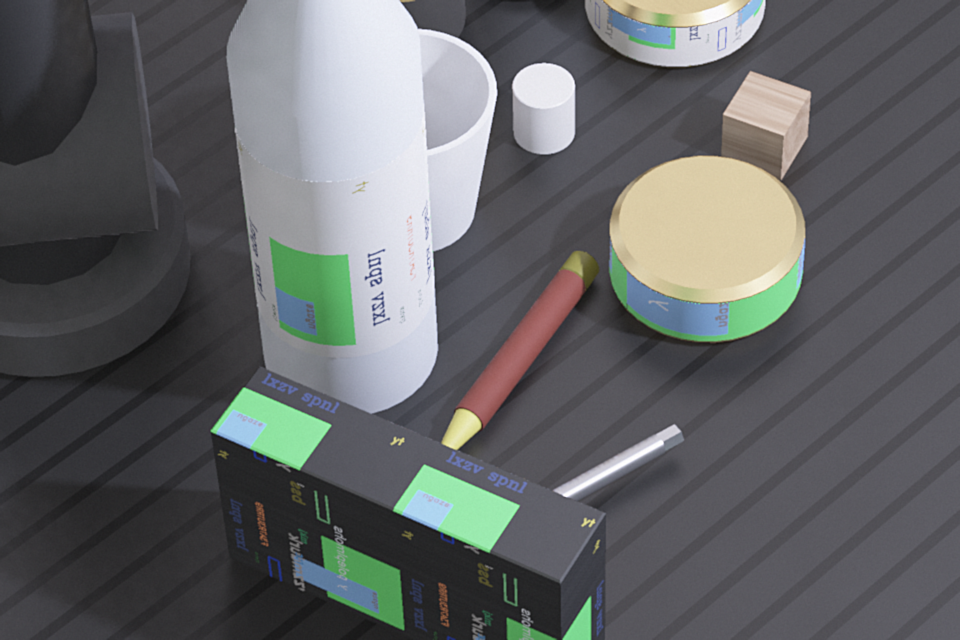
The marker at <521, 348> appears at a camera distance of 4.5 ft.
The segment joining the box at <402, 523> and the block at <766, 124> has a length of 1.0 ft.
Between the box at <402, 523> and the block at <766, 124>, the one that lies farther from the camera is the block.
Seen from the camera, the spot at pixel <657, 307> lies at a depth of 4.5 ft.
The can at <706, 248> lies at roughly 4.5 ft from the camera.
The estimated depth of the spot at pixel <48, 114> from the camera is 4.2 ft.
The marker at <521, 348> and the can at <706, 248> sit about 0.3 ft from each other.
